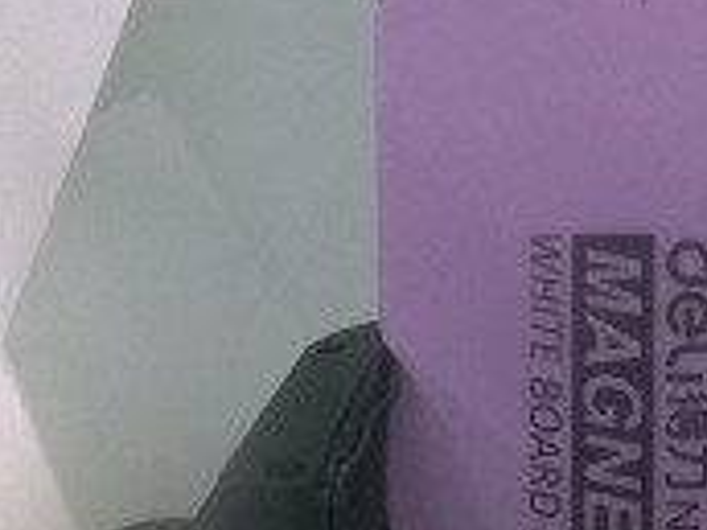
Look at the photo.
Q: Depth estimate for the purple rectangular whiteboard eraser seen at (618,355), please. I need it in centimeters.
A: approximately 8.1 cm
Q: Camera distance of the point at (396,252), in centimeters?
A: approximately 9.2 cm
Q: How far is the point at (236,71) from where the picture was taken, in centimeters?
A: approximately 20.6 cm
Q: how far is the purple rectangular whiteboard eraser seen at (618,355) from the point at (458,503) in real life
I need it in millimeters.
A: approximately 22 mm
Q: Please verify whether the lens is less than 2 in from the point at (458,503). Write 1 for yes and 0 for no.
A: 0
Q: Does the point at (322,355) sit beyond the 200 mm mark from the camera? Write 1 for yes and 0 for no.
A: 0
